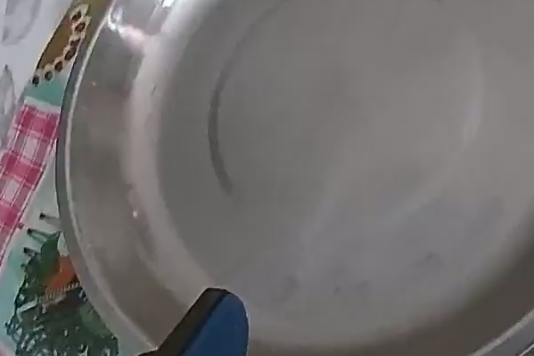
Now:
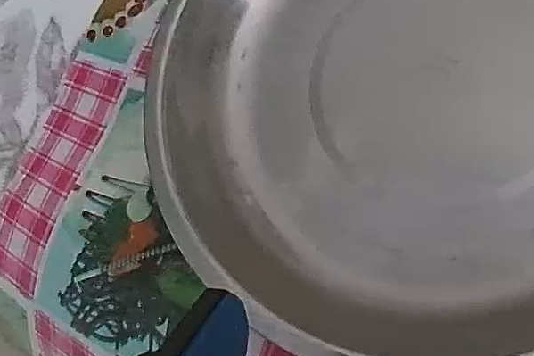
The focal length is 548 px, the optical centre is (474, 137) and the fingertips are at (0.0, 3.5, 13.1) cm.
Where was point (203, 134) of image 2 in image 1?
[110, 176]
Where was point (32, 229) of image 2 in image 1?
out of view
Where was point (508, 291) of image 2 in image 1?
[398, 321]
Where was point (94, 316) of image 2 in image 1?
[32, 344]
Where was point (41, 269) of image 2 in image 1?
out of view
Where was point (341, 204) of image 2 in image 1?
[238, 238]
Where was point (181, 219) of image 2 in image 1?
[83, 260]
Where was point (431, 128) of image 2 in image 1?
[320, 152]
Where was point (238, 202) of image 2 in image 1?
[139, 240]
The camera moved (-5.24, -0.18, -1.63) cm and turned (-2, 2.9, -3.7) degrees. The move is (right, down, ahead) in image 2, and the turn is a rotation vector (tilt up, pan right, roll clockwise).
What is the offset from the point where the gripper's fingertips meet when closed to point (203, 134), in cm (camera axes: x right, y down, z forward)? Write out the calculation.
Same point in image 1: (110, 176)
Lens distortion: too large to triangulate
Depth ≈ 19.8 cm
Right of the camera ≈ -10.7 cm
Down from the camera ≈ -0.1 cm
Offset = (right, down, depth) - fingertips = (-10.7, -0.1, 19.8) - (0.0, 3.5, 13.1) = (-10.7, -3.6, 6.7) cm
Between the fingers? no
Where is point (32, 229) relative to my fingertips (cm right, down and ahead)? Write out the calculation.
Same point in image 1: out of view, so can't triangulate
Depth ≈ 19.6 cm
Right of the camera ≈ -21.1 cm
Down from the camera ≈ 4.4 cm
Offset = (right, down, depth) - fingertips = (-21.1, 4.4, 19.6) - (0.0, 3.5, 13.1) = (-21.1, 0.9, 6.5) cm
Between the fingers? no
